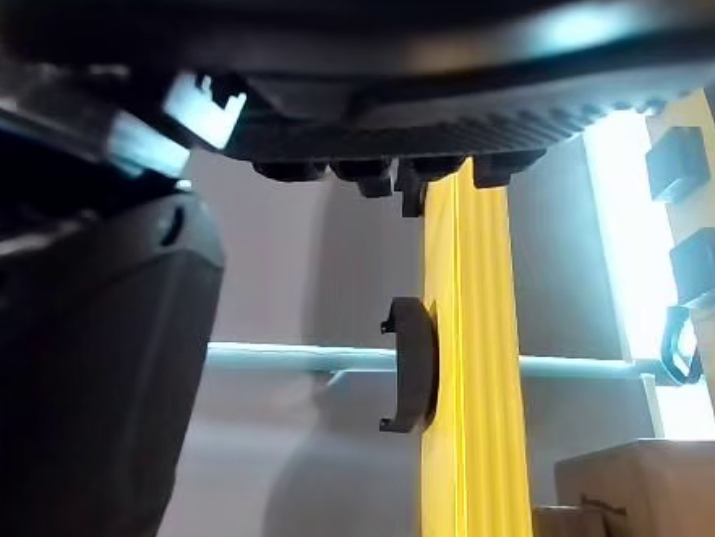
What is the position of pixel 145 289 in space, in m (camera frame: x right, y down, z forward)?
(-0.030, 0.003, 0.069)

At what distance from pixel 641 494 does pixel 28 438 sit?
601 mm

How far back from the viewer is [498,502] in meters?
0.334

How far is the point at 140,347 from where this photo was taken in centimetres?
7.1

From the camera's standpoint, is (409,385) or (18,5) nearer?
(18,5)

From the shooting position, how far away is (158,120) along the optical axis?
0.061 metres

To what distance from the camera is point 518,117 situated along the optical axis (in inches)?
2.69

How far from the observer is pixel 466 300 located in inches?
14.92

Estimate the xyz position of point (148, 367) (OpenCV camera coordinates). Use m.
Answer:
(-0.032, 0.015, 0.074)

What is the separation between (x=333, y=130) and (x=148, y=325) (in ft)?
0.131

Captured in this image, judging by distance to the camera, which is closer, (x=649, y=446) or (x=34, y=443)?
(x=34, y=443)

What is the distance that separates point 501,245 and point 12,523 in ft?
1.240

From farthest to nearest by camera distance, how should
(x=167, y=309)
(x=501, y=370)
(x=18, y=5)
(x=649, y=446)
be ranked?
1. (x=649, y=446)
2. (x=501, y=370)
3. (x=167, y=309)
4. (x=18, y=5)

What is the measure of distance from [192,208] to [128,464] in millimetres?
41

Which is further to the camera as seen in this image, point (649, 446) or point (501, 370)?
point (649, 446)

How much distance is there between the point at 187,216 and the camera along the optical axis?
2.93 inches

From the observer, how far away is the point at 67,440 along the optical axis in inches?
2.45

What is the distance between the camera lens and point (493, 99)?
0.205 feet

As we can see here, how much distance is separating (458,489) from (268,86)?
337 mm

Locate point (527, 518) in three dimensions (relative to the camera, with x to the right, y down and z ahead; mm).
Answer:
(114, 168, 332)

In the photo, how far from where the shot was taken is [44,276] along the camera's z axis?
5.3cm

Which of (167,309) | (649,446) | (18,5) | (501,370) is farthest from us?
(649,446)
